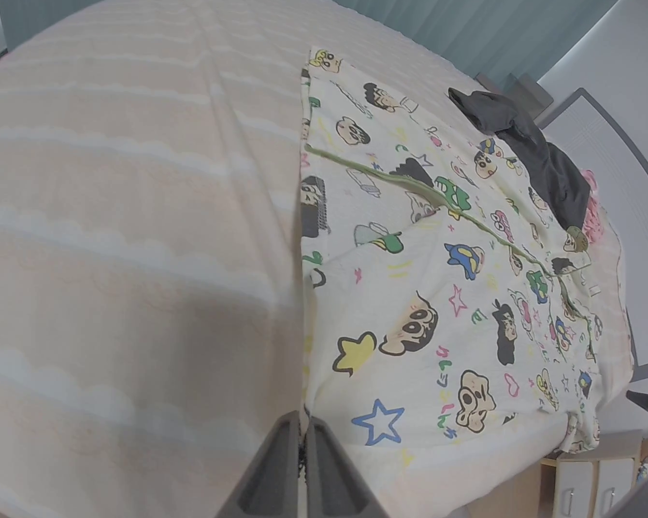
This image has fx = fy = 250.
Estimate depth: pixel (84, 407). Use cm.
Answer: That's 7.0 cm.
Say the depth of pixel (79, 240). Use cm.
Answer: 10.1 cm or so.
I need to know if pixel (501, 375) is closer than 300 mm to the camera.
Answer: yep
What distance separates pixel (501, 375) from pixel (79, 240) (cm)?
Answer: Approximately 29.3 cm.
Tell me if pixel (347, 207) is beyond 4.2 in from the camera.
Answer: yep
